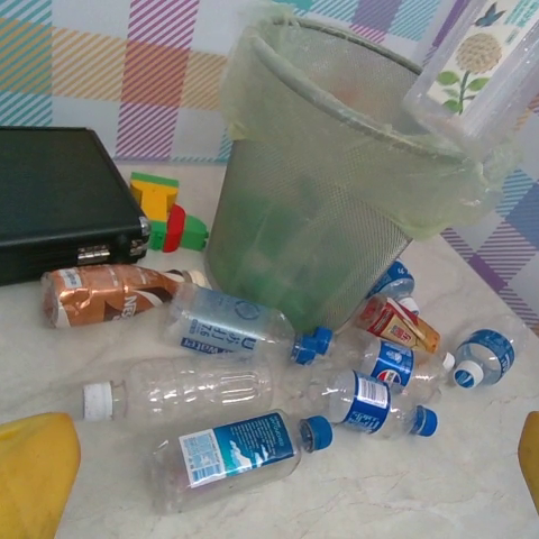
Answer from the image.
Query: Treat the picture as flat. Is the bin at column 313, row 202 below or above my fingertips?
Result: above
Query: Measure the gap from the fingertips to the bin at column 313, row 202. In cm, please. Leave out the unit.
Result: 31.5
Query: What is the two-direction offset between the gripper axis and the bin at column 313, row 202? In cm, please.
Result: 1.7 right; 4.5 down
